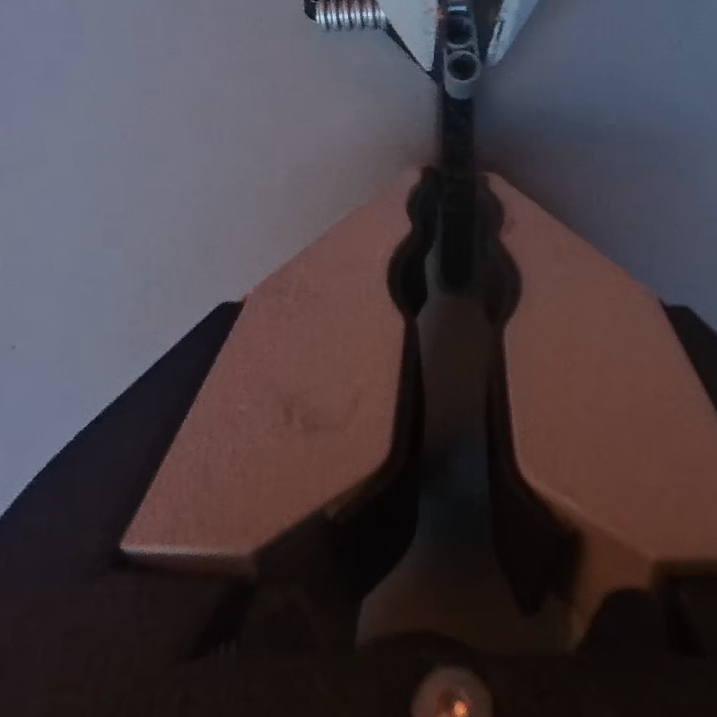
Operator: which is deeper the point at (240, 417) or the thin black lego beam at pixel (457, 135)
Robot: The thin black lego beam at pixel (457, 135)
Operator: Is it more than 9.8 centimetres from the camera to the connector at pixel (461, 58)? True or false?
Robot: True
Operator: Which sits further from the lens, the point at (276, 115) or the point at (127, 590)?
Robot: The point at (276, 115)
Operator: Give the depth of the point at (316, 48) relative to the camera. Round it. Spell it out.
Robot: Fifteen centimetres
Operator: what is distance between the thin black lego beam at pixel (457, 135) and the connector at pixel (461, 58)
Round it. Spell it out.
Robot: Two centimetres
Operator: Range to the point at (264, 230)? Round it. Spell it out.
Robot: Fifteen centimetres
